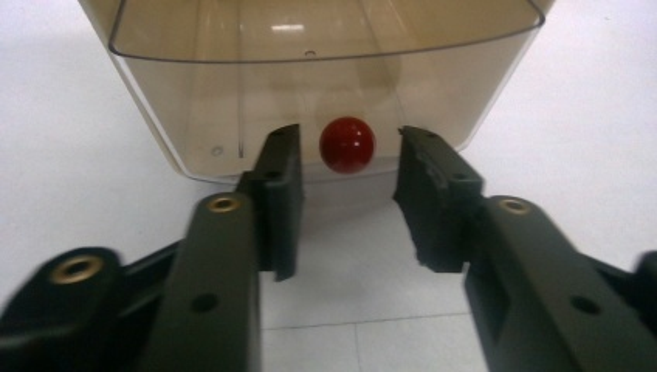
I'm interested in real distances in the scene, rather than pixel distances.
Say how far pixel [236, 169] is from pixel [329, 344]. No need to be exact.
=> 3 inches.
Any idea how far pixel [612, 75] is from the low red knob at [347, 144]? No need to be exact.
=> 8 inches.
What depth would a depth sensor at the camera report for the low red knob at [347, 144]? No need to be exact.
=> 4 inches.
